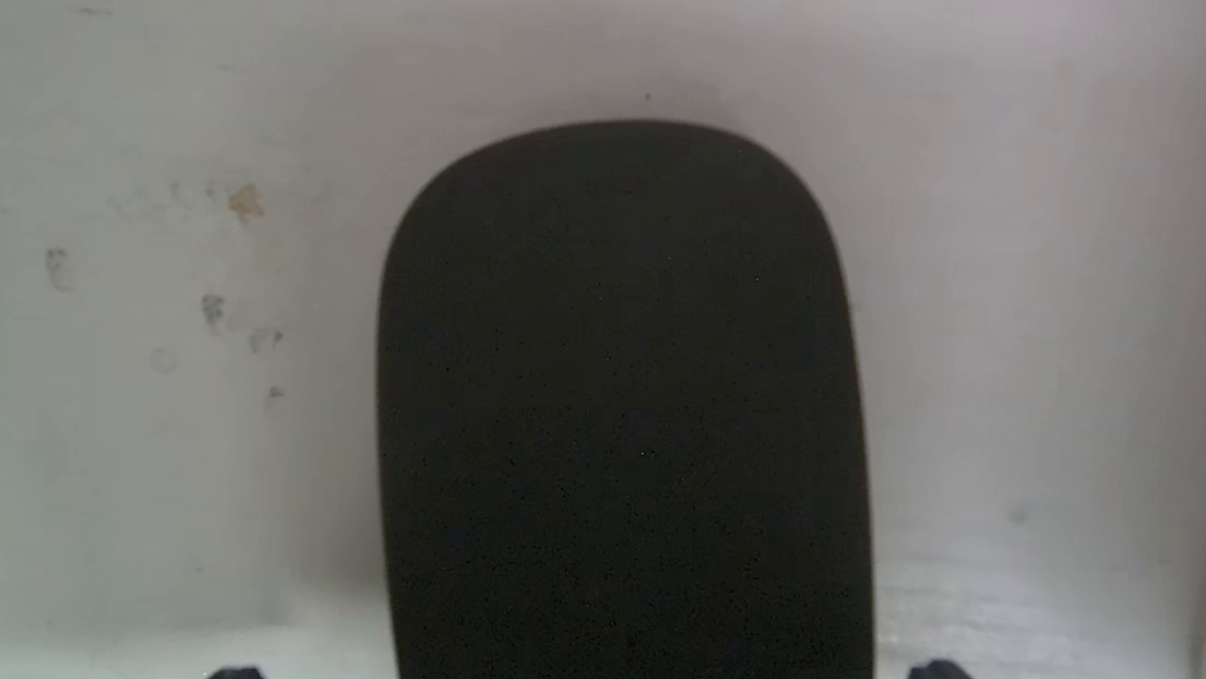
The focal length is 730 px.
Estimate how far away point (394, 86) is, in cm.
9.5
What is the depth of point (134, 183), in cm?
9.8
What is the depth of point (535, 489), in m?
0.083
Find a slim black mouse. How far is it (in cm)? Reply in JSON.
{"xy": [556, 667], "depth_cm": 8.5}
